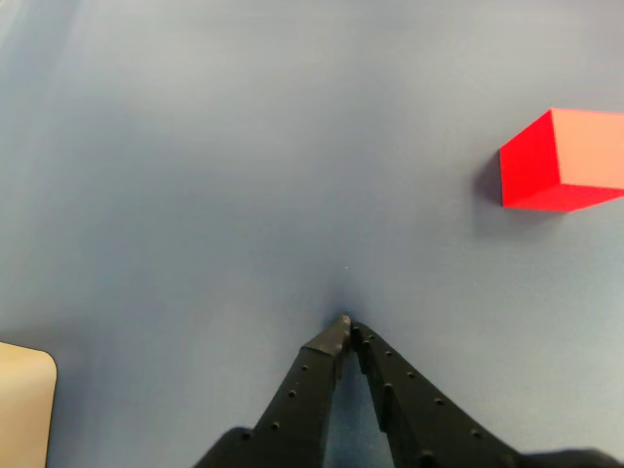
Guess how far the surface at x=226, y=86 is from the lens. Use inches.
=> 6.2 inches
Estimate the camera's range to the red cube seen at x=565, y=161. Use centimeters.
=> 10.1 centimeters
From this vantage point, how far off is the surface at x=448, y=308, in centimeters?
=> 12.4 centimeters
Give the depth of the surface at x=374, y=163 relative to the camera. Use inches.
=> 5.5 inches
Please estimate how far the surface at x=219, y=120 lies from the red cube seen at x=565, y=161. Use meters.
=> 0.179 meters
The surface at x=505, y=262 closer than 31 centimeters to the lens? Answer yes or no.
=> yes
